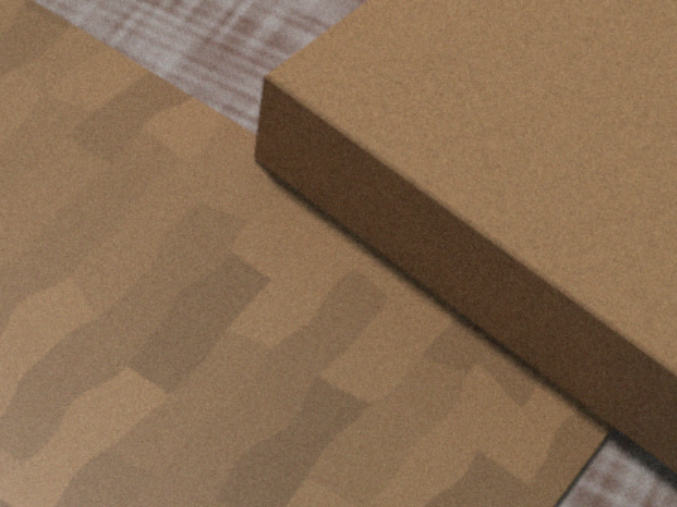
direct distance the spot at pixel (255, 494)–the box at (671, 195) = 5.0 inches
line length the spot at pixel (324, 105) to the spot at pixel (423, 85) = 1.1 inches
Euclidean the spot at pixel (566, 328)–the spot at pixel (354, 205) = 2.6 inches
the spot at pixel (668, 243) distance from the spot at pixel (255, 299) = 4.1 inches
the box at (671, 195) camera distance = 19.1 inches
